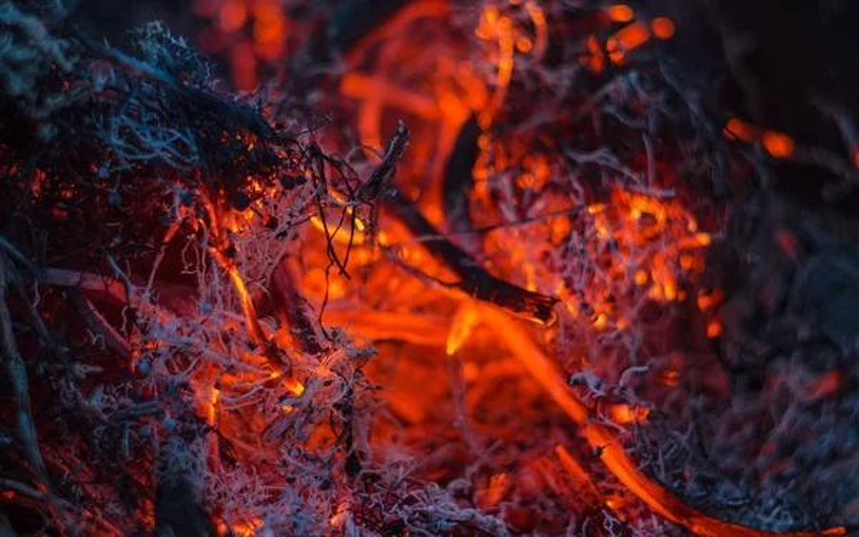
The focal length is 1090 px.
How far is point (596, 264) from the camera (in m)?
0.526
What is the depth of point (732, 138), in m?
0.568
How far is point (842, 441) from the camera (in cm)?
47.4
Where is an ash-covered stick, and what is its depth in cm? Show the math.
Location: (474, 271)
Edges: (385, 204), (550, 325)
Apparent size = √((550 - 385)² + (325 - 204)²) = 205 px
Real size ≈ 9.0 cm
Distance = focal length · real size / apparent size = 1090 · 9.0 / 205 = 47.9 cm
